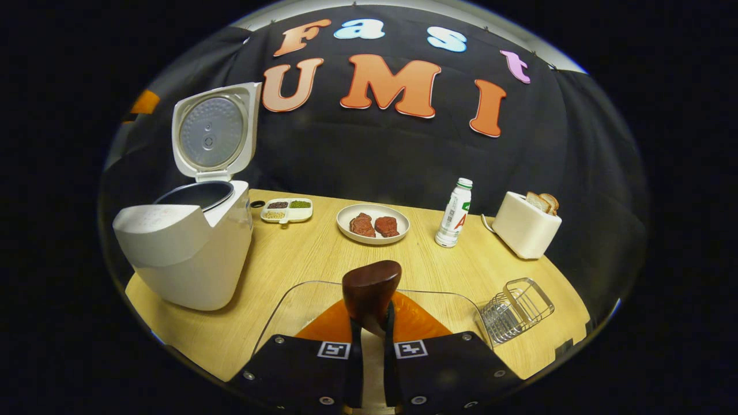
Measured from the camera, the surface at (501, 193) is 0.71 metres away.
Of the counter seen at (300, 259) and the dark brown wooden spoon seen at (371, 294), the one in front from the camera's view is the dark brown wooden spoon.
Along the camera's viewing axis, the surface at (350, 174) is 0.77 metres out.
